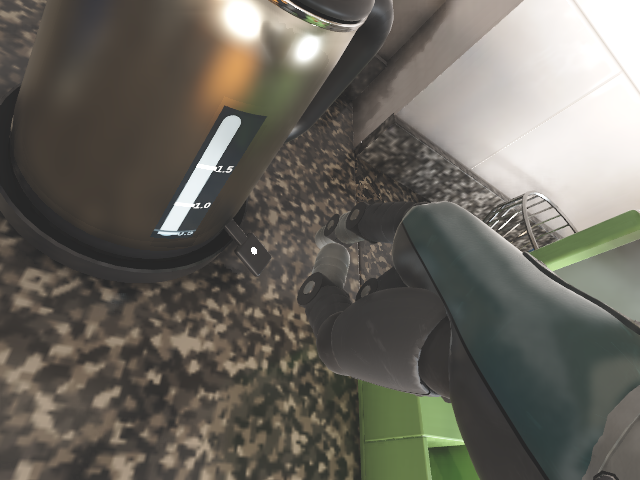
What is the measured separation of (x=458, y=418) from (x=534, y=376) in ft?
0.072

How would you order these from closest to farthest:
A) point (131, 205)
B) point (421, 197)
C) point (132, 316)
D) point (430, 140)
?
1. point (131, 205)
2. point (132, 316)
3. point (430, 140)
4. point (421, 197)

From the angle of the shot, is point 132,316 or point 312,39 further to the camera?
point 132,316

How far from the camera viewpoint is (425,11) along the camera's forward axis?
491 mm

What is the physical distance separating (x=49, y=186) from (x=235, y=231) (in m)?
0.123

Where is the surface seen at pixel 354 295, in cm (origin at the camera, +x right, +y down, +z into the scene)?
(3.7, 5.9, 40.3)

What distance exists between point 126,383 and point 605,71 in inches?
21.99

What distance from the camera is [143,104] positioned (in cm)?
16.8

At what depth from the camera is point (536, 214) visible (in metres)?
0.594

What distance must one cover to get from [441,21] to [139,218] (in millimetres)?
442

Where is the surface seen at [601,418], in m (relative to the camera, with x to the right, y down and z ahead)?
(0.045, 0.028, 0.060)

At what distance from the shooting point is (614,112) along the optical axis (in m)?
0.472

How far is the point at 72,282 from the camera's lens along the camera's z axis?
24.6 centimetres

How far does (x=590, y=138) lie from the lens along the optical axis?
507 mm

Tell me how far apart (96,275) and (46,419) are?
87mm

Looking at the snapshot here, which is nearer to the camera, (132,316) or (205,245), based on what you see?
(132,316)

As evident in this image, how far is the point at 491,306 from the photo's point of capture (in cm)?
8.3

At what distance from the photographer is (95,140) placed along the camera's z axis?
18.5cm

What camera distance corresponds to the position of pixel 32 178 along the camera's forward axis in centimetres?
22.0

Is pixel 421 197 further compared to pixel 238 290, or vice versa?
pixel 421 197

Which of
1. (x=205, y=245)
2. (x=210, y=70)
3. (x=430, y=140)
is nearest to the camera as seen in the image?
(x=210, y=70)

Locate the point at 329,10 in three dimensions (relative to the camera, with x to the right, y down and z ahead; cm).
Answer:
(0.4, -9.0, 14.9)

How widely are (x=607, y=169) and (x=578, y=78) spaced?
0.191 m
